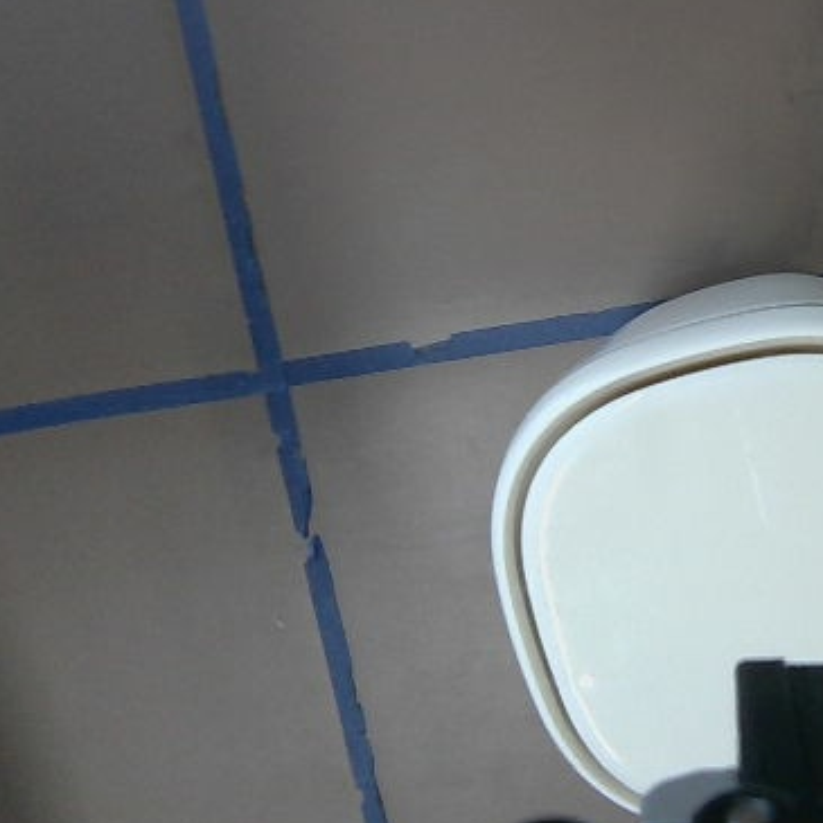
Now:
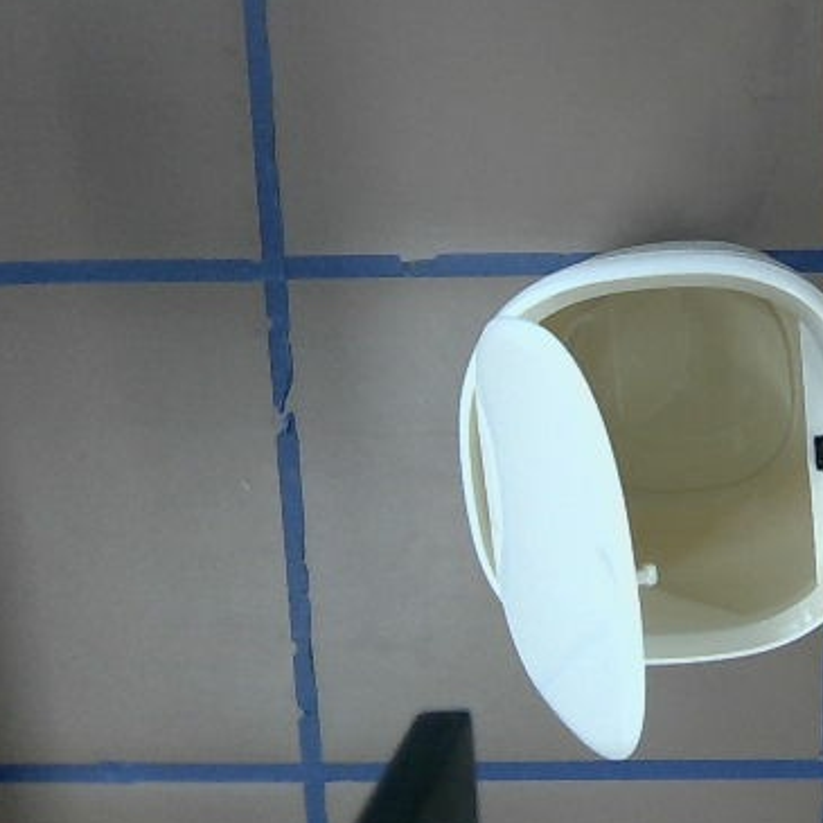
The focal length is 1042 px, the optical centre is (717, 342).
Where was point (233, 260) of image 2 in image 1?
[227, 374]
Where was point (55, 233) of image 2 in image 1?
[29, 372]
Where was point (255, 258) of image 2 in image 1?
[251, 368]
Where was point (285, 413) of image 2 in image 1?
[310, 537]
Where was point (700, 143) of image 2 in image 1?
[733, 159]
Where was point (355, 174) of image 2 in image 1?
[345, 257]
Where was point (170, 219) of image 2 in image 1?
[149, 339]
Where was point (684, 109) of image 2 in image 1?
[709, 123]
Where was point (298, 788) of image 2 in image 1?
out of view
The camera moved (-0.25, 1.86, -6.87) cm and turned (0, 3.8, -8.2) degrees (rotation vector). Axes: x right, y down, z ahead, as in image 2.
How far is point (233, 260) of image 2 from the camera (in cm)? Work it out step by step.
Same point in image 1: (227, 374)
Lens distortion: small
With the camera's turn undone = (227, 374) rotated by (0, -3.8, 8.2) degrees = (140, 297)
Disparity in x = 140 − 233 = -93 px
Pixels from centre = 140 − 717 = -577 px
Depth = (focal length × move right − pixels from centre × move ahead) / disparity = (1042 × (-0.25) − (-577) × (-6.87)) / (-93) = (-260.5 − 3963.99) / (-93) = -4224.49 / (-93) = 45.4 cm
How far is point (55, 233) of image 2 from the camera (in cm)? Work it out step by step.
Same point in image 1: (29, 372)
Lens distortion: small
With the camera's turn undone = (29, 372) rotated by (0, -3.8, 8.2) degrees = (-72, 265)
Disparity in x = -72 − 55 = -127 px
Pixels from centre = -72 − 717 = -789 px
Depth = (focal length × move right − pixels from centre × move ahead) / disparity = (1042 × (-0.25) − (-789) × (-6.87)) / (-127) = (-260.5 − 5420.43) / (-127) = -5680.93 / (-127) = 44.7 cm
